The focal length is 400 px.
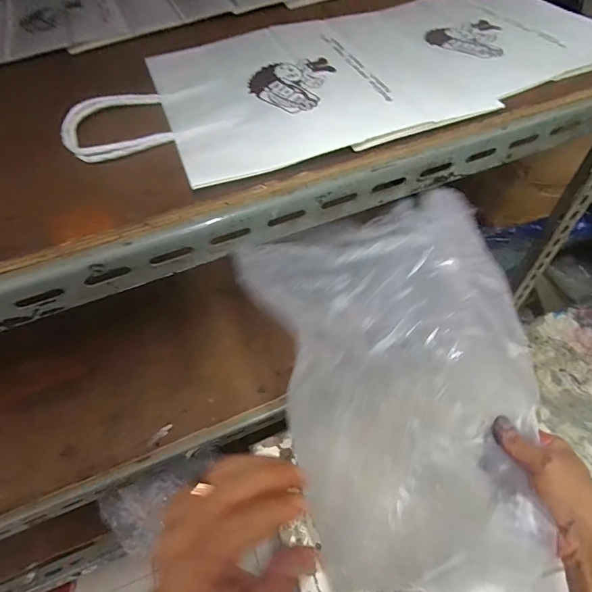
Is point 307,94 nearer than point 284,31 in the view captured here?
Yes

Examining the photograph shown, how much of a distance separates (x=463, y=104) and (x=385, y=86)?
73mm

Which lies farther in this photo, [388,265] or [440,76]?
[440,76]

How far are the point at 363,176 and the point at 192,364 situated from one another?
46.0 cm

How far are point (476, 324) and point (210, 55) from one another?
387 millimetres

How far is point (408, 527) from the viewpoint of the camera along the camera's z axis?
0.401 m

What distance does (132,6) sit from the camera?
0.528 meters

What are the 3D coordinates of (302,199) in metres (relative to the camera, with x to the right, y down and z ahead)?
(0.005, -0.080, 0.331)

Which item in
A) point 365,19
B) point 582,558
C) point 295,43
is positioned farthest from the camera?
point 365,19

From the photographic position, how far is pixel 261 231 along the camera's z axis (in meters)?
0.333

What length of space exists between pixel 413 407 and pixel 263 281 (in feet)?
0.618

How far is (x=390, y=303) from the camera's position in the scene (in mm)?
327

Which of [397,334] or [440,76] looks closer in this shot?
[397,334]

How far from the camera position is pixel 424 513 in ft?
1.300

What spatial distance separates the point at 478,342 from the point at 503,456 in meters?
0.123

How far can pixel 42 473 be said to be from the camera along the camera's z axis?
0.564 metres

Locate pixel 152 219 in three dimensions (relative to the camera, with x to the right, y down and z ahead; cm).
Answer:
(-10.9, -5.8, 30.1)

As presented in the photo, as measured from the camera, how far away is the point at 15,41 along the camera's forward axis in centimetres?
48.4

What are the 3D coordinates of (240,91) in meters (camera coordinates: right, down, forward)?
(-0.055, -0.200, 0.388)

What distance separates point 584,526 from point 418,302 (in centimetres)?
22.5

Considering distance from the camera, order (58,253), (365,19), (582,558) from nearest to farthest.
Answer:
(58,253)
(582,558)
(365,19)

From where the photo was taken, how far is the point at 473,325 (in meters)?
0.349

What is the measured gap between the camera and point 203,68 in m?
0.414
